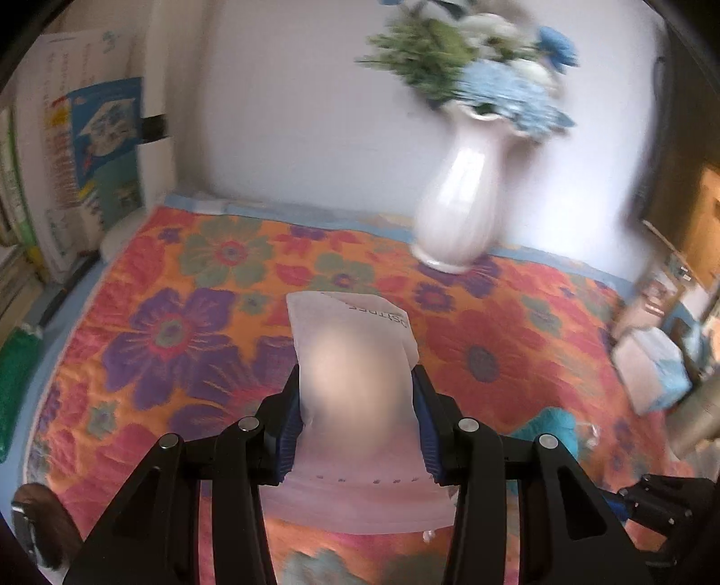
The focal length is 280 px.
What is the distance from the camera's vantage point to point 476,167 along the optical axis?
0.211 m

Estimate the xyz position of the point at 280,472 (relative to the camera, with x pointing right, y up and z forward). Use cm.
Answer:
(-2.1, -4.7, 6.3)

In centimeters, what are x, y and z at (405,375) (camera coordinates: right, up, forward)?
(1.9, -3.0, 10.7)

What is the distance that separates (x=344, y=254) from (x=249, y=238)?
0.325 feet

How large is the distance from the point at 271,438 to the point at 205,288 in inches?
7.02

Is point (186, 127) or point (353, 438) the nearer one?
point (353, 438)

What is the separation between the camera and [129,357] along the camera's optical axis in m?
0.142

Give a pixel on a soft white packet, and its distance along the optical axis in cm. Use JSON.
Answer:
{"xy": [356, 369], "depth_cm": 10.5}

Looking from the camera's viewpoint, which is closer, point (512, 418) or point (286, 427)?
point (286, 427)

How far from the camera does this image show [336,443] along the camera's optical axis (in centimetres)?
8.9

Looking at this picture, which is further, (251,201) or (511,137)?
(251,201)

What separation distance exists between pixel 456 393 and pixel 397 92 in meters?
0.330

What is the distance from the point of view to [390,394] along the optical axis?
101 millimetres

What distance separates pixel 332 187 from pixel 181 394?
306 millimetres

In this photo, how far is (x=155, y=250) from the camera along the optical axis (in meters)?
0.208

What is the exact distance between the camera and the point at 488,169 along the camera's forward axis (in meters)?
0.210

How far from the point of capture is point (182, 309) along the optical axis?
0.605 ft

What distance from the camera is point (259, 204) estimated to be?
326mm
